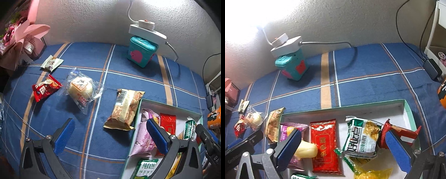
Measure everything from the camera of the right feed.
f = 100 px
point <416, 114> distance from lens (m)	0.180
closer: the pale yellow roll located at <307, 151> or point <337, 40>	pale yellow roll located at <307, 151>
point <330, 129> distance from lens (m)	0.198
depth to the purple packet located at <286, 129> (m)	0.187
